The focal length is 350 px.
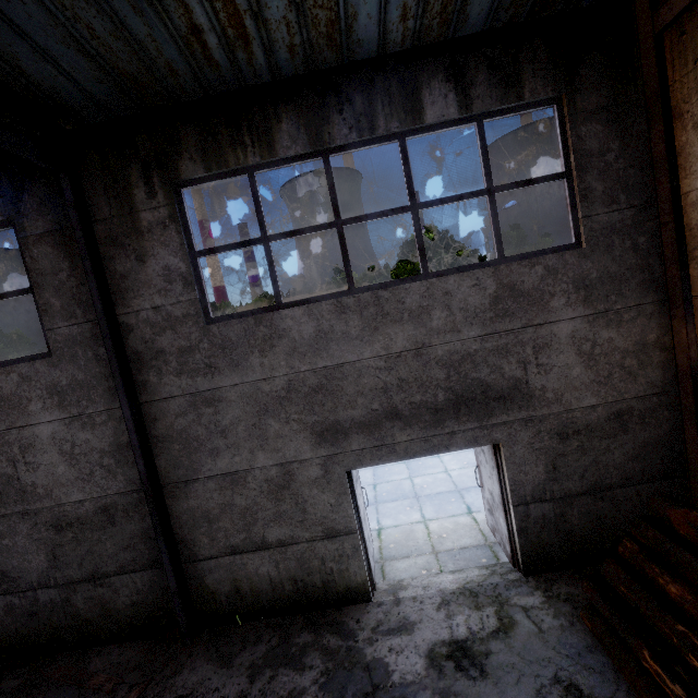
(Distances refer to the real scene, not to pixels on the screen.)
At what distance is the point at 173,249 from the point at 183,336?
1.28 metres

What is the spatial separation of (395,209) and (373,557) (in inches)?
237

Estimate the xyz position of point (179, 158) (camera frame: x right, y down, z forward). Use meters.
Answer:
(-2.41, -2.71, 4.96)

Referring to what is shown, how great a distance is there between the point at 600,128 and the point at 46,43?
22.3ft

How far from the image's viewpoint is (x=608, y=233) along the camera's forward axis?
193 inches

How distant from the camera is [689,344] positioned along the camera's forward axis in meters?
4.79

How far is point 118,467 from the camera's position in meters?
5.45

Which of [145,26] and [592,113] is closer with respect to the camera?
[145,26]

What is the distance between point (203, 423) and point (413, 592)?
14.0 feet

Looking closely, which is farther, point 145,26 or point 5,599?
point 5,599

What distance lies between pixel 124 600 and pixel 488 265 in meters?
7.77

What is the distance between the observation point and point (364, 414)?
526 cm

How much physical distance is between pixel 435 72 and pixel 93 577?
9215 millimetres

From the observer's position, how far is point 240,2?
3.74 m

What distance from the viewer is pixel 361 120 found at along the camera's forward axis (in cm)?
485

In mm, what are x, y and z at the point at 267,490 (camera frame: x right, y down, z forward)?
(-1262, 2194, 5422)

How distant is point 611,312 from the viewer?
502cm

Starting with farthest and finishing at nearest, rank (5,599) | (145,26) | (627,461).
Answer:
(5,599) > (627,461) > (145,26)

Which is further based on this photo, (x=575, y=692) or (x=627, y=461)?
(x=627, y=461)

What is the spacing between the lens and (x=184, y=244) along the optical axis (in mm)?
5082

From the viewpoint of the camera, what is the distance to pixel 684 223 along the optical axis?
4695mm

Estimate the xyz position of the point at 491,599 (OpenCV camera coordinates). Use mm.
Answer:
(2111, 3712, 5176)

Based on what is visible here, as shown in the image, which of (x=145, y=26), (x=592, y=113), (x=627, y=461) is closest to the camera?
(x=145, y=26)
